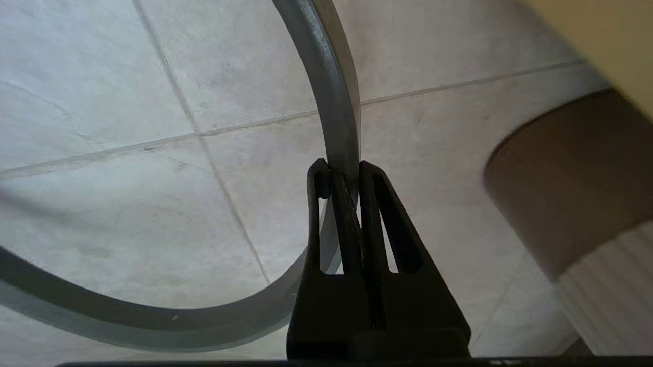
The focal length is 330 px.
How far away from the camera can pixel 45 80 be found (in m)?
0.17

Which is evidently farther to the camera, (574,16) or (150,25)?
(150,25)

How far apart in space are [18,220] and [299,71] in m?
0.22

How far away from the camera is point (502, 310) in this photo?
1.695 feet

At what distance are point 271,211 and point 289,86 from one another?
0.11 m

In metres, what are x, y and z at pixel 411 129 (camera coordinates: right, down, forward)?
(0.063, -0.041, 0.243)

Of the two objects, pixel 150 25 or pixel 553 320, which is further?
pixel 553 320

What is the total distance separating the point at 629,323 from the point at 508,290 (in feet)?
1.06

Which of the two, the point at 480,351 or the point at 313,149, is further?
the point at 480,351

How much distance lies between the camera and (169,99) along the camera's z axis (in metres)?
0.19

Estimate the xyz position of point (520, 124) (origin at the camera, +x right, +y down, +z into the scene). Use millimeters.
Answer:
(154, -48, 258)

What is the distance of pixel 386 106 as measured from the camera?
0.734 ft

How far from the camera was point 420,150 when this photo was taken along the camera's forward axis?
0.26m

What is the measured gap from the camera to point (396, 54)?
199 mm

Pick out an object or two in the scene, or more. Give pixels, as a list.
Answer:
- hoop [331, 91]

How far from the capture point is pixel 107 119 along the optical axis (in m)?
0.19

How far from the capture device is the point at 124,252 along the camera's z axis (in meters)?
0.27

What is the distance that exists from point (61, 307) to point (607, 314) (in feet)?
1.00
